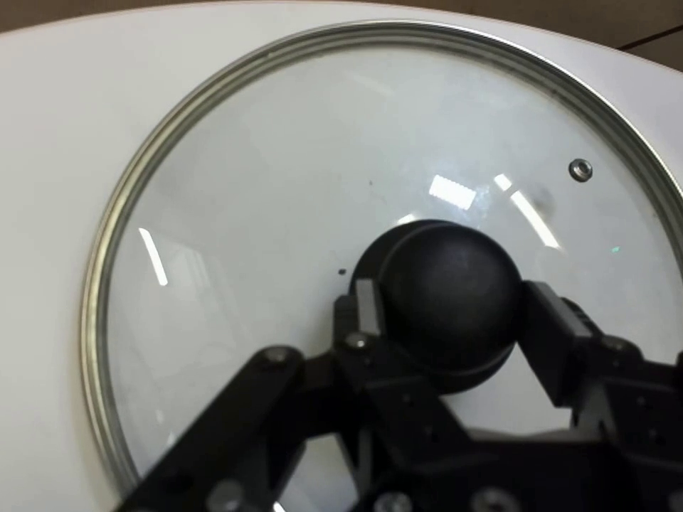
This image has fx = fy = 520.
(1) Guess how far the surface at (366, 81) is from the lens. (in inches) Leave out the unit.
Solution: 9.1
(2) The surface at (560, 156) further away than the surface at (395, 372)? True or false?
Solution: True
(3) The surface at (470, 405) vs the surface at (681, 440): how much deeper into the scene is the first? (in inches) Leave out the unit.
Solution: 4.5
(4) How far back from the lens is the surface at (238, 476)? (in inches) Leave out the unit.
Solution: 3.4
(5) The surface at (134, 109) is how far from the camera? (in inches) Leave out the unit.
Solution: 8.9
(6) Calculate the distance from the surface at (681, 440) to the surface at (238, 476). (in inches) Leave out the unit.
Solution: 2.9
